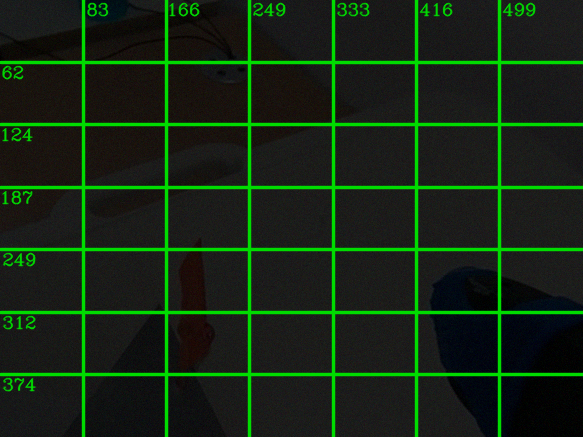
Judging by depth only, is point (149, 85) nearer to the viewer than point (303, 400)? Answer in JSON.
{"value": false}
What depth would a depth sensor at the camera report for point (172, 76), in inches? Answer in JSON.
{"value_in": 30.9}
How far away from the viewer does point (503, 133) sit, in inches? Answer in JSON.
{"value_in": 17.8}
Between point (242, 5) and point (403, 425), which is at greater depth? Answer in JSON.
{"value": "point (242, 5)"}
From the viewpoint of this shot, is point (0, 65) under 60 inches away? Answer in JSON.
{"value": true}
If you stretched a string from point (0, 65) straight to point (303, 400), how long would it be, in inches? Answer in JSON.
{"value_in": 25.7}
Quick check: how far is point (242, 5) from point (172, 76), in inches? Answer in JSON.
{"value_in": 8.4}
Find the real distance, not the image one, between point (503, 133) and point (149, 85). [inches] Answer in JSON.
{"value_in": 18.5}
